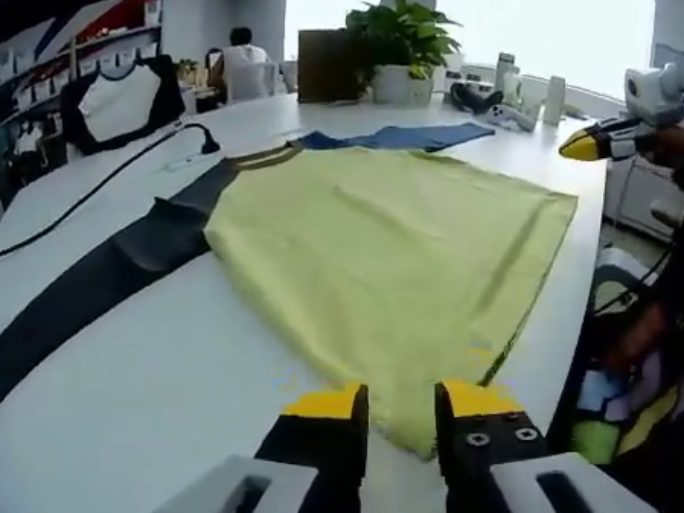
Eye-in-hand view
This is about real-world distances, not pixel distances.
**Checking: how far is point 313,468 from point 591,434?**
About 21.2 cm

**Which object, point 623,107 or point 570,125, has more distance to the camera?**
Point 623,107

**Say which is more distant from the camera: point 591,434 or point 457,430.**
Point 591,434

